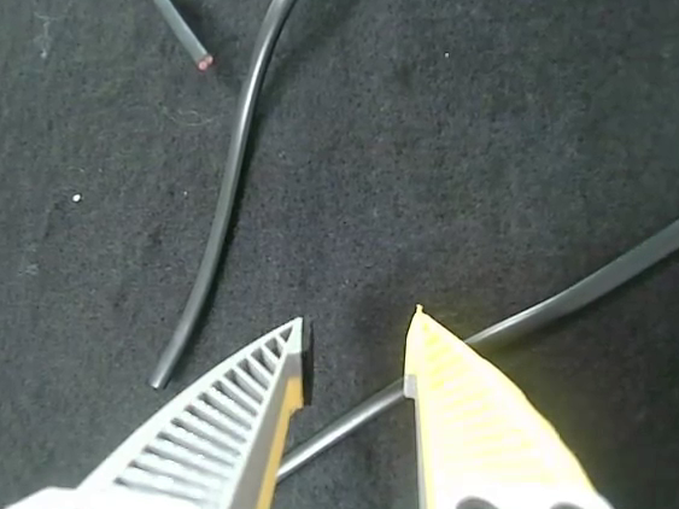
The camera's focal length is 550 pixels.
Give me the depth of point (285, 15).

around 14 centimetres

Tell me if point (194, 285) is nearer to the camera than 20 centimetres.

yes

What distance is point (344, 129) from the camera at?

around 14 centimetres

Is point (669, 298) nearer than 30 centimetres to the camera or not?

yes

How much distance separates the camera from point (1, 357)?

around 17 centimetres

